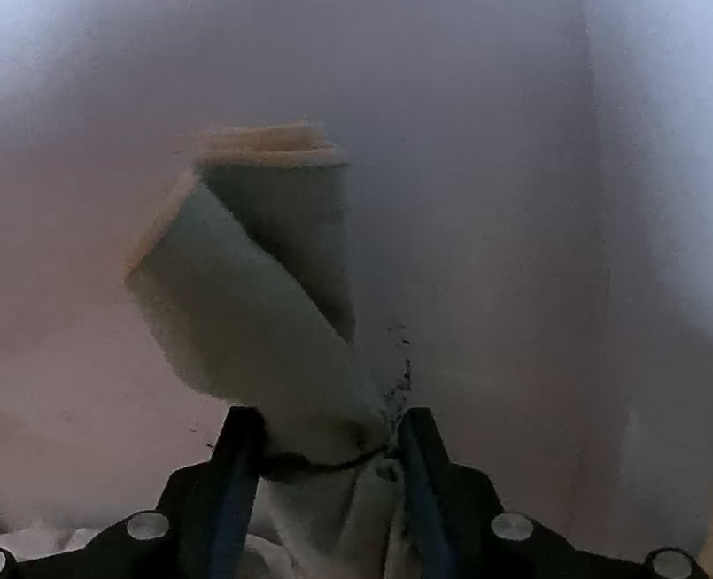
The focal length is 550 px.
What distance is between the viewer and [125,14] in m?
0.15

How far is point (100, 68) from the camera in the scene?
0.15 metres

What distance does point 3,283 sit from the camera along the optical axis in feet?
0.55

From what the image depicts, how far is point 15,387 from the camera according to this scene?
0.564 ft

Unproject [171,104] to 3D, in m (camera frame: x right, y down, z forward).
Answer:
(-0.056, -0.057, 0.153)

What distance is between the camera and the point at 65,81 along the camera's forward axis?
0.15 meters

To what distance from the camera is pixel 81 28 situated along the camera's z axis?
0.489 feet

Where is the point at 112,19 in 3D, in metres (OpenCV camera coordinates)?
(-0.079, -0.088, 0.149)

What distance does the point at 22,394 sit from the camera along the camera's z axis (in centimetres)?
17.3

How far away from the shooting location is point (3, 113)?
156 millimetres

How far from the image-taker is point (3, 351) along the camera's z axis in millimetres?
169

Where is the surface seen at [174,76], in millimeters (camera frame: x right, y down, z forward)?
(-56, -66, 152)
